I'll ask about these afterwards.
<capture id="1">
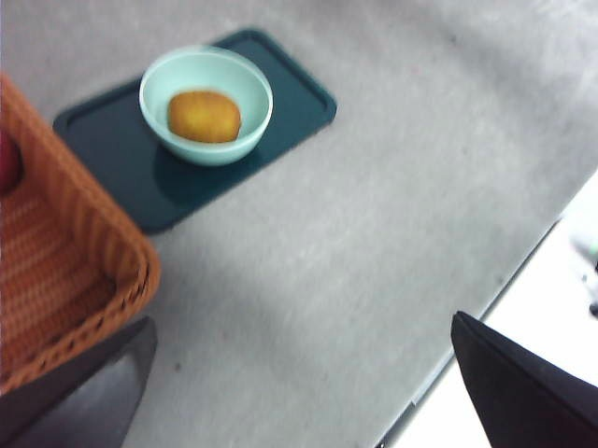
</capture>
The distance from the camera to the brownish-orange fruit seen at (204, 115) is 39.9 centimetres.
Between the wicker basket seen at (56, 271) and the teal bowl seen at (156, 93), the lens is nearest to the wicker basket.
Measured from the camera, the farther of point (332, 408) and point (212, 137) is point (212, 137).
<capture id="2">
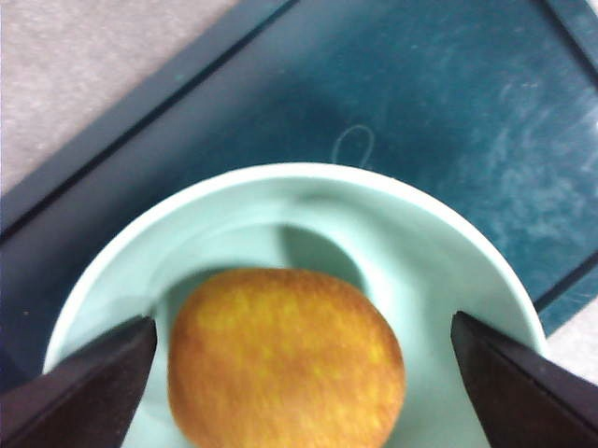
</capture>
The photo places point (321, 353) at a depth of 10.9 centimetres.
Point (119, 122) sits 15.0 centimetres from the camera.
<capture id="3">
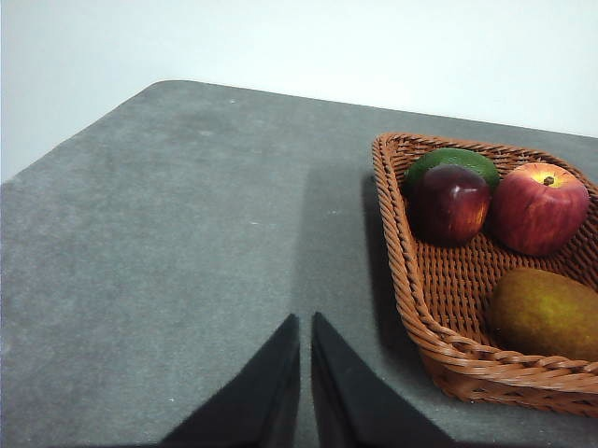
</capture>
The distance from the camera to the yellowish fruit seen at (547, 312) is 24.6 centimetres.
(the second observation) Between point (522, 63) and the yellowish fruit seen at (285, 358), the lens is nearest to the yellowish fruit seen at (285, 358).
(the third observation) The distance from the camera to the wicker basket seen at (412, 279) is 24.1 centimetres.
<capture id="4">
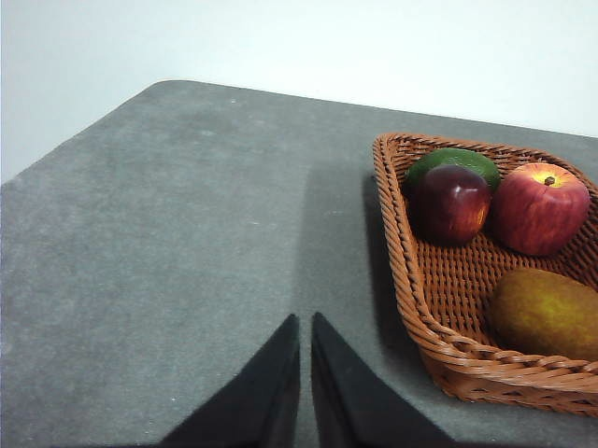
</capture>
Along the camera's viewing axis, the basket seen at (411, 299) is 22.7 centimetres out.
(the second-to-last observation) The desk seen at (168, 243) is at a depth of 33.1 centimetres.
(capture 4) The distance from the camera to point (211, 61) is 67.0 centimetres.
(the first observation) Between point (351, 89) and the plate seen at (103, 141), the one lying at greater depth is point (351, 89).
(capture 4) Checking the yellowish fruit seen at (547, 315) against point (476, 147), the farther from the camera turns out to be point (476, 147).
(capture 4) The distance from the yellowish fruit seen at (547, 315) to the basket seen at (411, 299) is 8.6 centimetres.
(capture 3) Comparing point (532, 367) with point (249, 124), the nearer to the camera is point (532, 367).
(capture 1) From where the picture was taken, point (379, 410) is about 35.5 centimetres away.
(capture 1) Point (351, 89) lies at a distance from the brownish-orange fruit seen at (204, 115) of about 20.3 centimetres.
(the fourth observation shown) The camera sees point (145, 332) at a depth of 25.6 centimetres.
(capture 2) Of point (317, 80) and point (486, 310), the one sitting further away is point (317, 80).
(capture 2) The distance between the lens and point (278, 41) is 15.1 centimetres.
